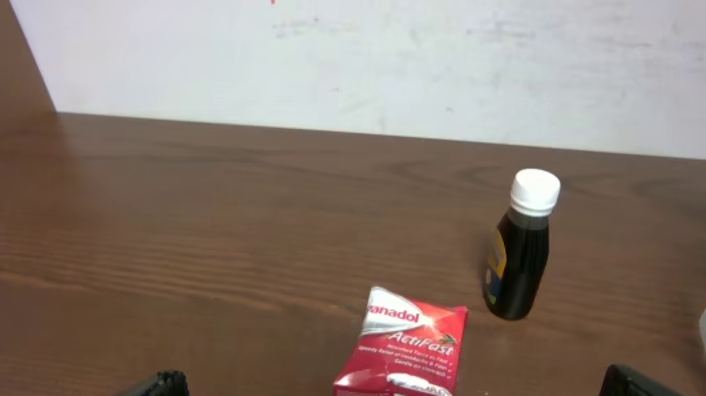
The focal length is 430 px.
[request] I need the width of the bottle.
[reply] 37 mm
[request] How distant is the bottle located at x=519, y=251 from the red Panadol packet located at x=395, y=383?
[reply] 121 mm
